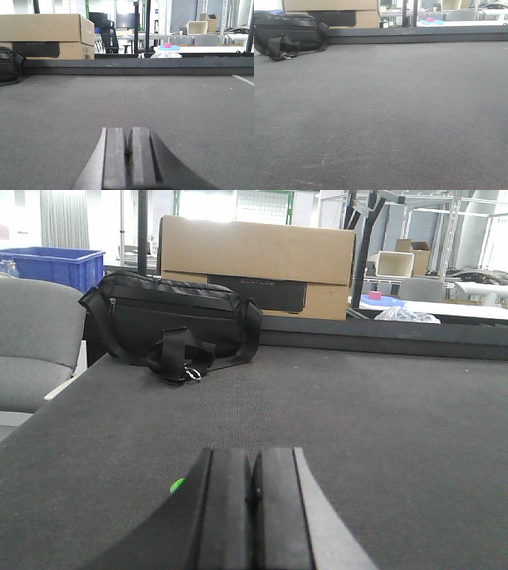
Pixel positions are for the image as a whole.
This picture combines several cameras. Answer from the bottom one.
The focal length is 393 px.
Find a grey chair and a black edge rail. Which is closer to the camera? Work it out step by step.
Grey chair: pixel (35, 340), depth ≈ 112.9 cm
Black edge rail: pixel (381, 336), depth ≈ 94.4 cm
Compare the depths: 94.4 < 112.9
Closer to the camera: black edge rail
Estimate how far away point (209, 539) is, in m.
0.075
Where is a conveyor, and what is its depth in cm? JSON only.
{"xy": [358, 427], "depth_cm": 55.2}
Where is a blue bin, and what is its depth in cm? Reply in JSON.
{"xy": [51, 264], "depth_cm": 136.8}
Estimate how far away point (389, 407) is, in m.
0.628
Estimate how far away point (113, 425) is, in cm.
50.8
